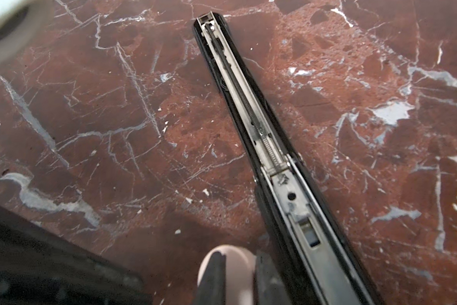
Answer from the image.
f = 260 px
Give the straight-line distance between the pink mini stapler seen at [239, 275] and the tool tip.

5 mm

